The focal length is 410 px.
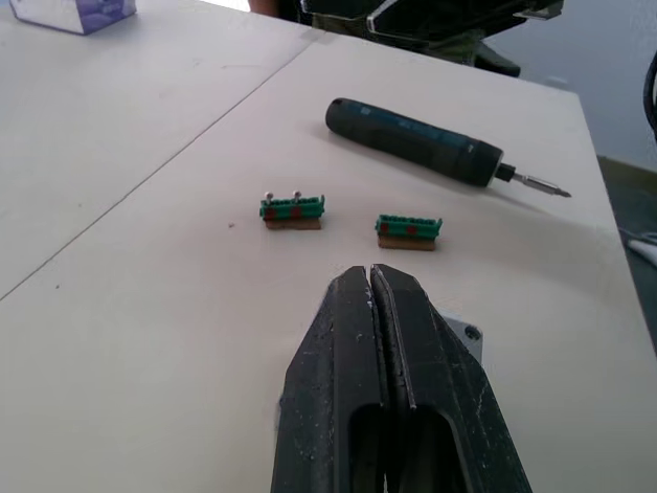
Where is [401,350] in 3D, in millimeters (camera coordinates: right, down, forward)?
(11, 16, 65)

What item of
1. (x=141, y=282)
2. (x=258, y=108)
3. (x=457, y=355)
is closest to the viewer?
(x=457, y=355)

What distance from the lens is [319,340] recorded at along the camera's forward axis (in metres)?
0.069

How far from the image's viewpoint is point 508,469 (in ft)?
0.177

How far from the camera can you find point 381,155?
0.368m

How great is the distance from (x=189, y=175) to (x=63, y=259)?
0.109 metres

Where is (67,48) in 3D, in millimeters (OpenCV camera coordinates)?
(-288, -218, 446)

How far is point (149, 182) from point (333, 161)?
0.148m

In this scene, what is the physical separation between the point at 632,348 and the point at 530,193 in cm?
15.3

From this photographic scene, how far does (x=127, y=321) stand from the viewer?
0.216 meters

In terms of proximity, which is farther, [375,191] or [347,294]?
[375,191]

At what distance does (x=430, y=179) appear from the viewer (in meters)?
0.351

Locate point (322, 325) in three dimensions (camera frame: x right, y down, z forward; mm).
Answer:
(-1, 14, 73)

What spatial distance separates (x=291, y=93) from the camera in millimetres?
430

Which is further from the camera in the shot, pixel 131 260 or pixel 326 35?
pixel 326 35

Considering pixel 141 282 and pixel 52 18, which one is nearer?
pixel 141 282

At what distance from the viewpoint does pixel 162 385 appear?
0.631ft

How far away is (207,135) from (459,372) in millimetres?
340

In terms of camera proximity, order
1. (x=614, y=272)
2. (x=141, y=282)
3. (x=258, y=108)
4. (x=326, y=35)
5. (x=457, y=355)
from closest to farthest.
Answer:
(x=457, y=355) → (x=141, y=282) → (x=614, y=272) → (x=258, y=108) → (x=326, y=35)

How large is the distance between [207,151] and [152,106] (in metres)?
0.091

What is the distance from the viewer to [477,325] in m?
0.245

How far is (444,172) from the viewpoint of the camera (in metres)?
0.352
